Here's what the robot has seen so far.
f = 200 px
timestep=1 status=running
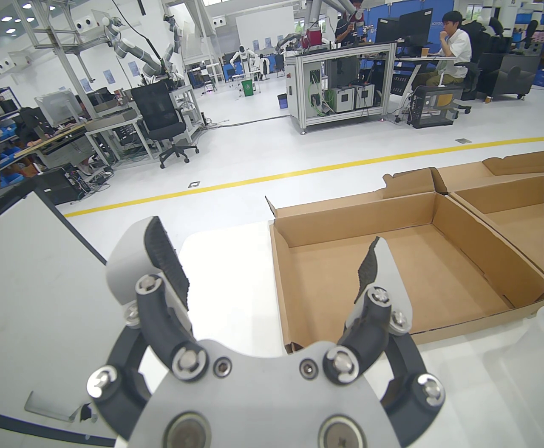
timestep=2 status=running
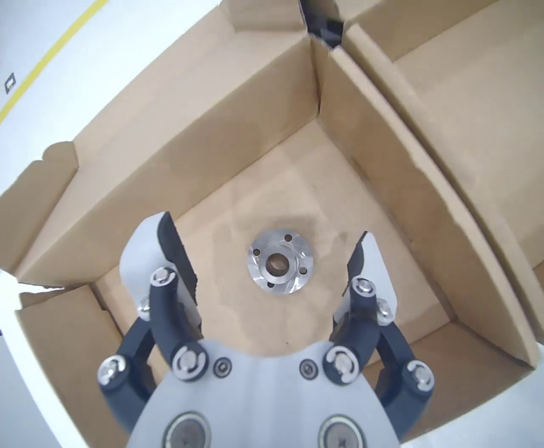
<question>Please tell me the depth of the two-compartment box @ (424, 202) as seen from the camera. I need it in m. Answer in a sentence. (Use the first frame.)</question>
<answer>It's 0.37m away.</answer>
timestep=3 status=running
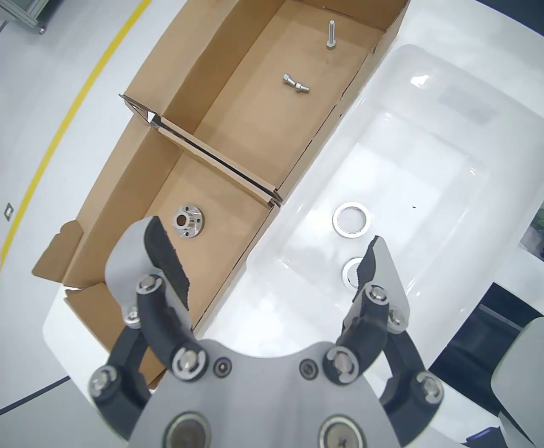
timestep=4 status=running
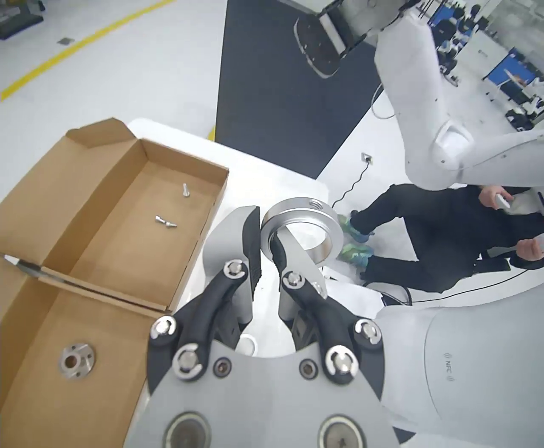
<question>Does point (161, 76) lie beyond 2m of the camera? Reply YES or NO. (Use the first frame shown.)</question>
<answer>YES</answer>
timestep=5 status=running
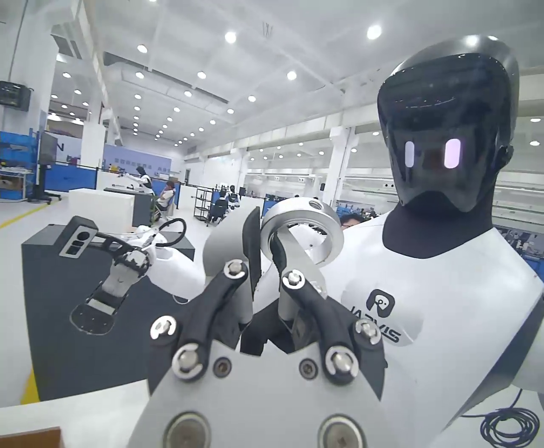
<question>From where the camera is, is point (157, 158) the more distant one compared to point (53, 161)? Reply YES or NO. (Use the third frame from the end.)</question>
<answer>NO</answer>
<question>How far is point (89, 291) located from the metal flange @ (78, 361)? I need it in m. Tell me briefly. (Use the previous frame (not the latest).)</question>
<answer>approx 0.11m</answer>
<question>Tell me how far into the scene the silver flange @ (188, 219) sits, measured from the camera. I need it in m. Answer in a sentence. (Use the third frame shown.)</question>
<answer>It's roughly 0.32m from the lens.</answer>
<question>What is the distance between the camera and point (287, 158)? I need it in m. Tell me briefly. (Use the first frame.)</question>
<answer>Around 2.40m.</answer>
